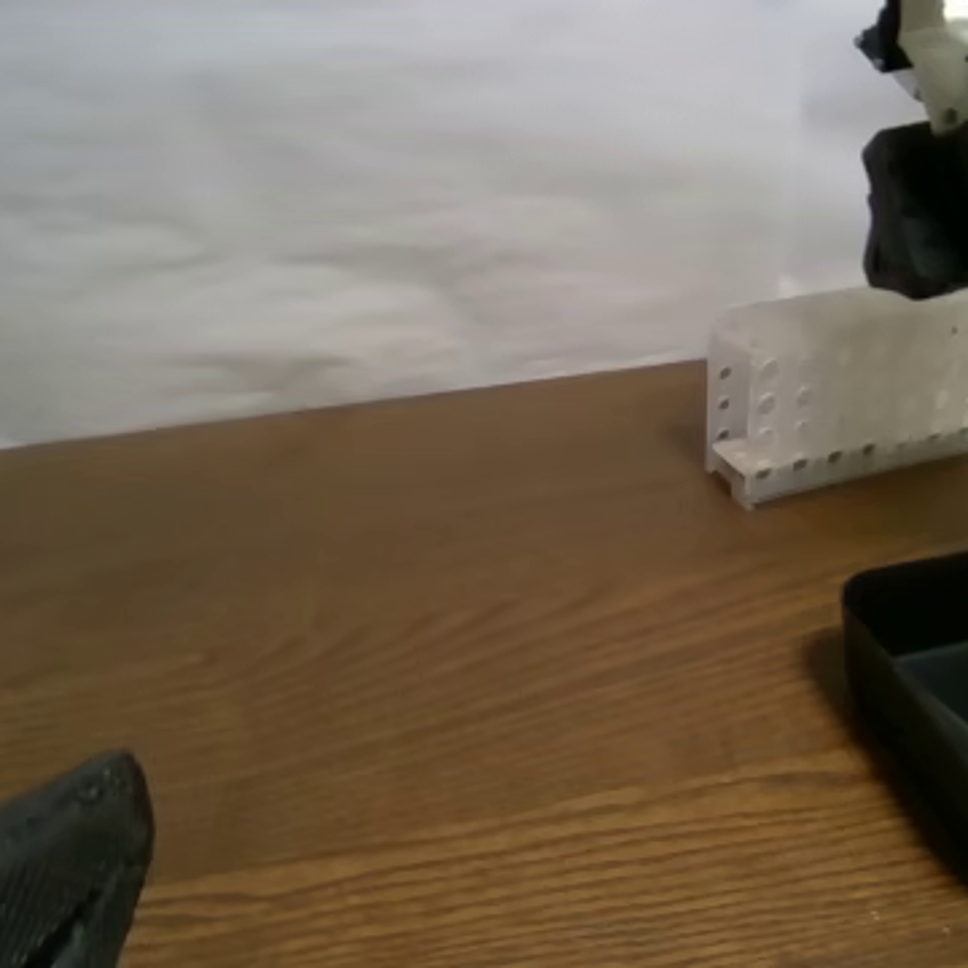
Right or left: which way to slide the gripper toward the rack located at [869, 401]? Return JSON.
Answer: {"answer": "right"}
How much more forward travel do the fingers need to be level with the rack? (in cm) Roughly is fine. Return JSON.
Answer: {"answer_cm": 39}
